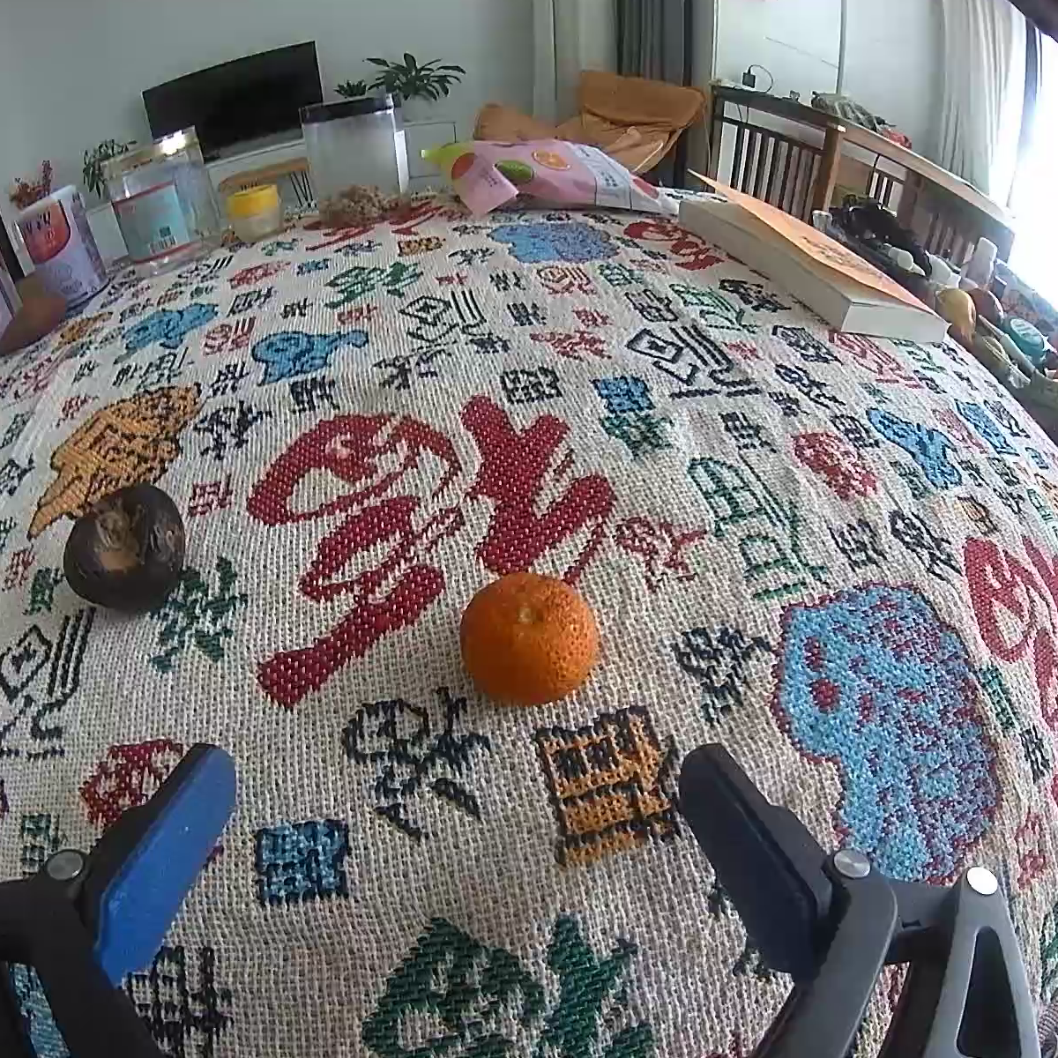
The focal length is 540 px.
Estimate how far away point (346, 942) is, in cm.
10.0
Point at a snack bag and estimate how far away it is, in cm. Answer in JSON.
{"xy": [561, 172], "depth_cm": 33.3}
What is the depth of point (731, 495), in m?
0.17
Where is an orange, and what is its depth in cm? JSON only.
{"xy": [526, 629], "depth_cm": 11.8}
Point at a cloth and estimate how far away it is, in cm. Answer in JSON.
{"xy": [830, 555], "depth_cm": 15.0}
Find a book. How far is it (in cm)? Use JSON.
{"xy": [810, 264], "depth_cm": 24.9}
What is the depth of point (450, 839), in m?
0.11
